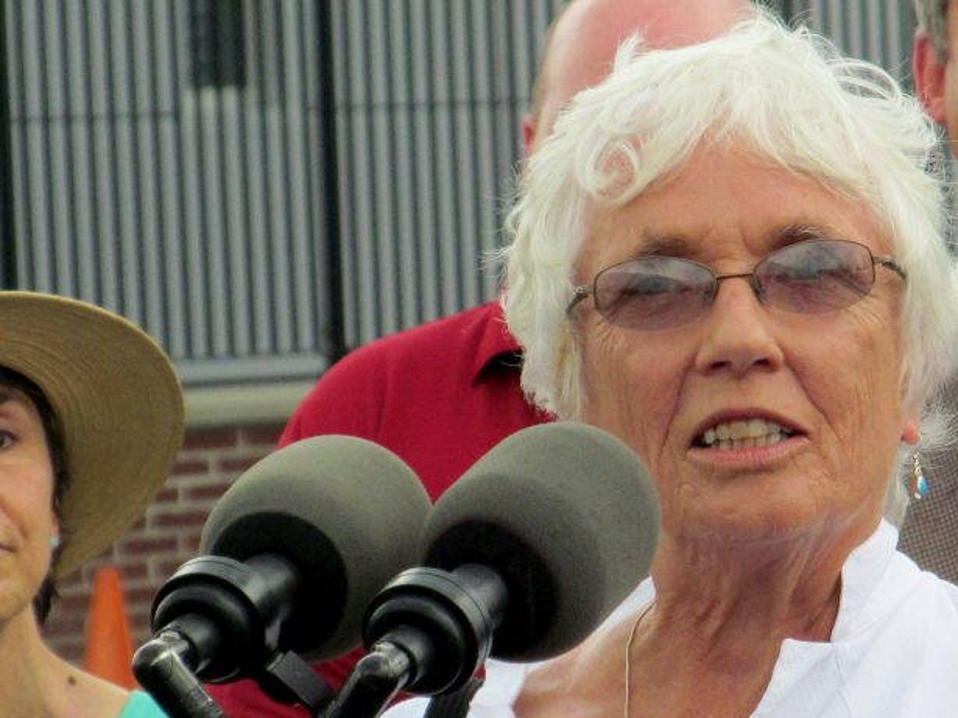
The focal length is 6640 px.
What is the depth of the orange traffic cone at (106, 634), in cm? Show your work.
Endpoints: (108, 565), (110, 682)
Actual size: about 15.9 cm
Size in the image = sqrt((110 - 108)^2 + (682 - 565)^2) = 117 px
Distance = focal length * actual size / size in the image = 6640 * 15.9 / 117 = 902.4 cm
